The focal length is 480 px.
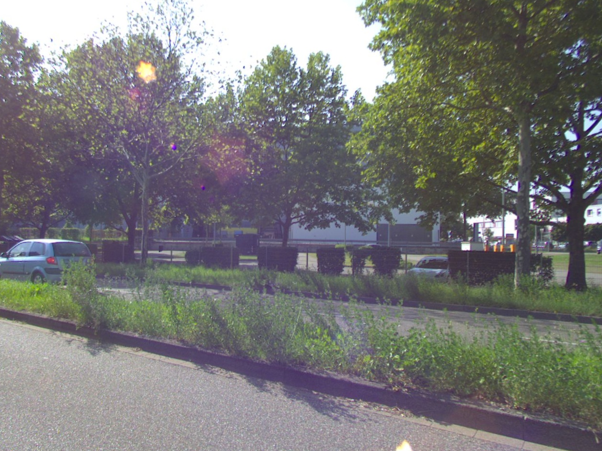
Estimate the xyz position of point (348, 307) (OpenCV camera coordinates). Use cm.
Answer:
(111, 191, 1176)

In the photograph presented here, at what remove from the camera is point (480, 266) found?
20.5 m

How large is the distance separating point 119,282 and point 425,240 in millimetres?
75601

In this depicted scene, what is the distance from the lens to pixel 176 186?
36.1 metres

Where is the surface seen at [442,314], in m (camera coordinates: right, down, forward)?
(3.05, 1.90, 11.10)

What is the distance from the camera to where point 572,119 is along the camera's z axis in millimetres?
13562

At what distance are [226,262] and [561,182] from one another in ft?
54.0

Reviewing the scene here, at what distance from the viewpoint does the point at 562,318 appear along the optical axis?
10.7m

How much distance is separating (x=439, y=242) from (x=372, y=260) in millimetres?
60730

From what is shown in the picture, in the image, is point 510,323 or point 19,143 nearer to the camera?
point 510,323

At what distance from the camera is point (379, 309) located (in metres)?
11.5

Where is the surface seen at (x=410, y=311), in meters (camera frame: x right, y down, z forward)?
(2.42, 1.88, 11.22)

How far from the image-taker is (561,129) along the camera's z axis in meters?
15.2

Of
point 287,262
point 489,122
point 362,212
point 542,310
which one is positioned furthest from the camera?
point 362,212

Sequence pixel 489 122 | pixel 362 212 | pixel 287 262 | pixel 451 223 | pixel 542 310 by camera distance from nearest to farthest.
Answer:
pixel 542 310
pixel 489 122
pixel 451 223
pixel 287 262
pixel 362 212

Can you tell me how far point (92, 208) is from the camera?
32618mm

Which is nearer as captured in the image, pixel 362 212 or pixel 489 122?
pixel 489 122

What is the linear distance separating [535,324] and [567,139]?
37.8 ft

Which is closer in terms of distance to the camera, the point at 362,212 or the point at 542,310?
the point at 542,310

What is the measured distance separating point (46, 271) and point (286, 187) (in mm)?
15302

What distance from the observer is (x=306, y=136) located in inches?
1078

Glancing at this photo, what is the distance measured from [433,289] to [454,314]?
143 cm

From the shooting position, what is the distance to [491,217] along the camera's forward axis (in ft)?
264
